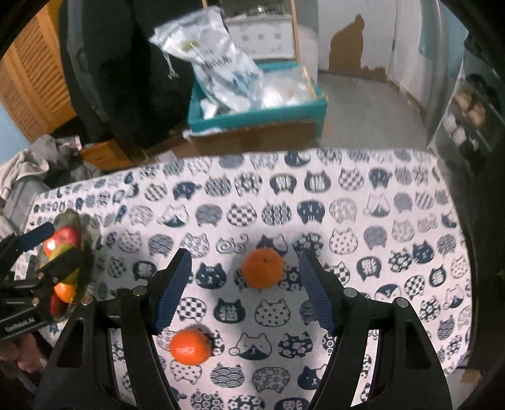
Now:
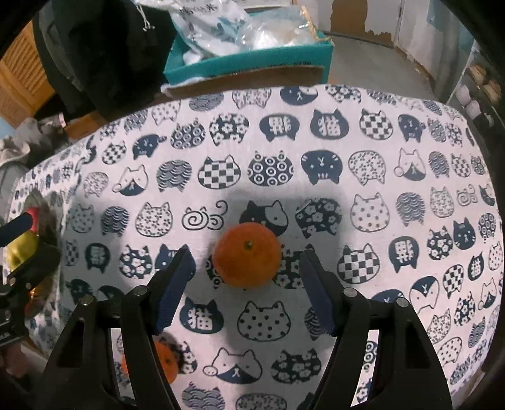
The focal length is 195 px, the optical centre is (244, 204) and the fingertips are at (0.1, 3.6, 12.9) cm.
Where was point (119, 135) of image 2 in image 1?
[159, 178]
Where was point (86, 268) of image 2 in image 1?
[133, 279]
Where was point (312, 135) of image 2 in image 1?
[305, 190]
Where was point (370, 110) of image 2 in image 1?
[347, 169]
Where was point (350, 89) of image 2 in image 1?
[334, 152]
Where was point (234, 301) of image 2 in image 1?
[253, 299]
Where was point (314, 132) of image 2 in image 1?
[306, 188]
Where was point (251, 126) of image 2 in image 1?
[264, 183]
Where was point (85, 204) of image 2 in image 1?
[132, 230]
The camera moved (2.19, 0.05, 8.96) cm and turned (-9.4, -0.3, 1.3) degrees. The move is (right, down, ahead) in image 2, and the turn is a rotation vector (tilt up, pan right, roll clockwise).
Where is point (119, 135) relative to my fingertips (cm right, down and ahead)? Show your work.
Same point in image 1: (159, 178)
Lens distortion: too large to triangulate
Depth by eye ≈ 21.0 cm
Right of the camera ≈ -16.7 cm
Down from the camera ≈ -9.2 cm
From the fingertips = (right, down, depth) - fingertips = (-16.7, -9.2, 21.0) - (0.1, 3.6, 12.9) = (-16.8, -12.8, 8.1) cm
Between the fingers? no
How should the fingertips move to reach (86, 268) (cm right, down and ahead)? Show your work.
Same point in image 1: (133, 279)
Lens distortion: too large to triangulate
Depth by eye ≈ 15.5 cm
Right of the camera ≈ -17.5 cm
Down from the camera ≈ 7.1 cm
From the fingertips = (right, down, depth) - fingertips = (-17.5, 7.1, 15.5) - (0.1, 3.6, 12.9) = (-17.6, 3.5, 2.6) cm
Between the fingers? no
